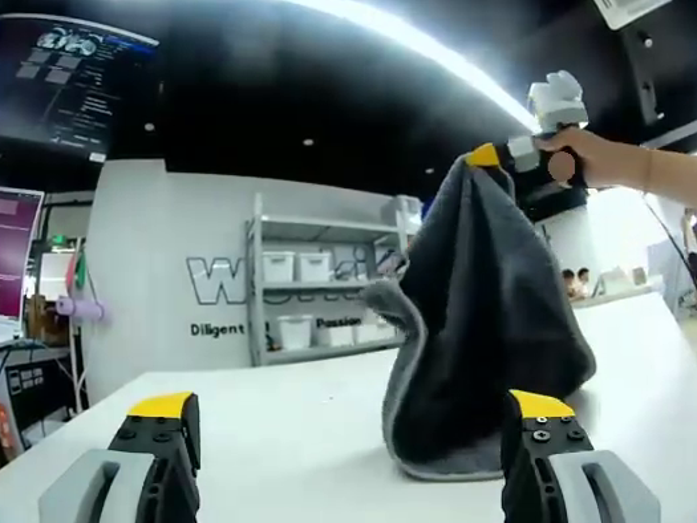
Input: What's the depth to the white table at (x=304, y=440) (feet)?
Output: 1.0
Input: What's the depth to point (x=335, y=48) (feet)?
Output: 5.7
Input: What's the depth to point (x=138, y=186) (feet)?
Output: 7.2
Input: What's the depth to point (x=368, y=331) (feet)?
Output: 8.5
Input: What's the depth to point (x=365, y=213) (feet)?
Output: 11.9
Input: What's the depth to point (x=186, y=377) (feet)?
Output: 2.5
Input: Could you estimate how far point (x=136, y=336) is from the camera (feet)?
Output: 6.3
